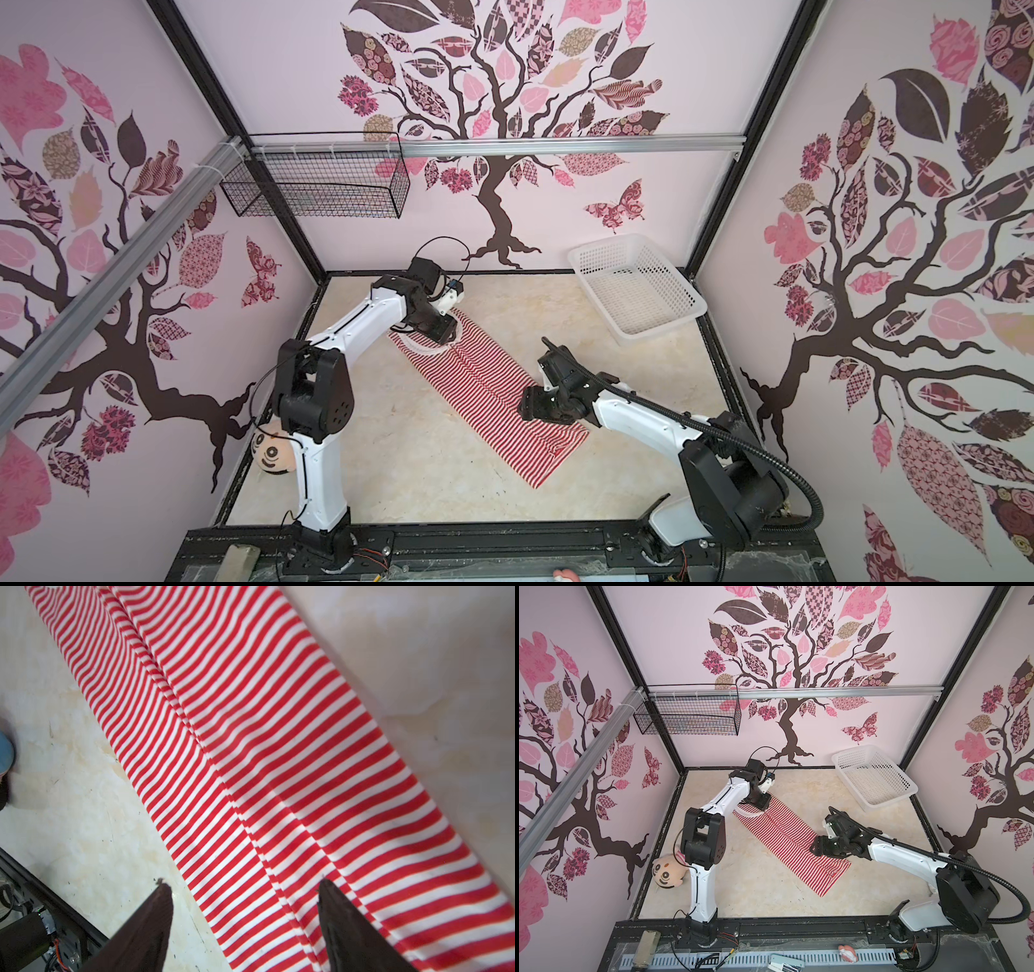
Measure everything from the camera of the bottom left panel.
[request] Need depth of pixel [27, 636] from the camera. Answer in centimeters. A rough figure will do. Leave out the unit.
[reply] 28
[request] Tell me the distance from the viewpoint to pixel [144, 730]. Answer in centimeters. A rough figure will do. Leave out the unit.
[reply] 20
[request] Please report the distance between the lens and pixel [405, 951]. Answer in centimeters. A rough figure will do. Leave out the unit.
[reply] 13
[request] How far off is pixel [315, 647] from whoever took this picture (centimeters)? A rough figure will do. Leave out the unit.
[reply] 13
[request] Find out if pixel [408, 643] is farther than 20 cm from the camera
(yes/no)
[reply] No.
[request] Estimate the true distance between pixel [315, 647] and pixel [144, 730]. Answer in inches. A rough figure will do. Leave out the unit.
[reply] 6
